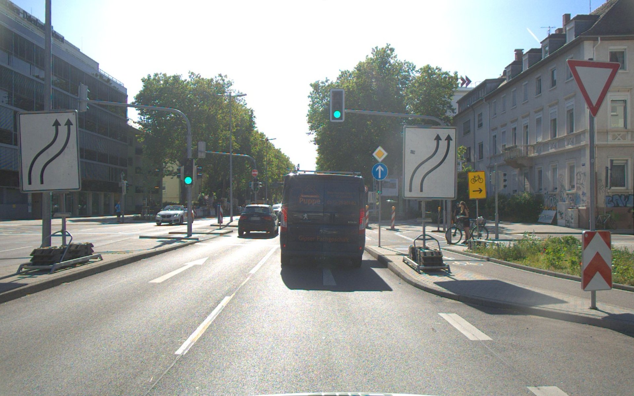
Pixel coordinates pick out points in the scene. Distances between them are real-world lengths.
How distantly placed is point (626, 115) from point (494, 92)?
1688 cm

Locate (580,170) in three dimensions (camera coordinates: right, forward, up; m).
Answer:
(16.88, 34.90, 1.50)

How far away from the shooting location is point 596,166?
111ft

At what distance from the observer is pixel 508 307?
7.76 metres

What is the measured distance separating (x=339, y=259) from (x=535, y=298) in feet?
18.4

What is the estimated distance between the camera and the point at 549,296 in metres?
7.72

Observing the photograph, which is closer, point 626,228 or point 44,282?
point 44,282

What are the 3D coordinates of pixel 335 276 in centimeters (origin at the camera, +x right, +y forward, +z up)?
(28, 1133, -165)

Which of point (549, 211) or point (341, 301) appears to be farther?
point (549, 211)

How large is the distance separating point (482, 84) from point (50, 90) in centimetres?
4439

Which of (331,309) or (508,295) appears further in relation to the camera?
(508,295)

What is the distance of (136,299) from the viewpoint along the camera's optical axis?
7.94 metres

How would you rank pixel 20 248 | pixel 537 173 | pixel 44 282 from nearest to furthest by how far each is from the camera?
pixel 44 282 → pixel 20 248 → pixel 537 173

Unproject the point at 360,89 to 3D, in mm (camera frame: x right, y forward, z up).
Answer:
(4563, 63869, 11983)

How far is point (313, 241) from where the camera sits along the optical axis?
40.2 ft

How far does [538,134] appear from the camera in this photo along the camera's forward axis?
4149 cm

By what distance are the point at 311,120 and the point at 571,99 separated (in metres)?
35.3

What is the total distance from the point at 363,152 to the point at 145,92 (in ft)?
94.5

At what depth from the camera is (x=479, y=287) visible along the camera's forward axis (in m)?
9.04

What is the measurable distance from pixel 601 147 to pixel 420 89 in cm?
3486

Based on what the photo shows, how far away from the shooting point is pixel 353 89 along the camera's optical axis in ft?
204

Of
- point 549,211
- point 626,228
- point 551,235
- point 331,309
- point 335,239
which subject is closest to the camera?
point 331,309

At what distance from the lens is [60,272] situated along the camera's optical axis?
1068cm
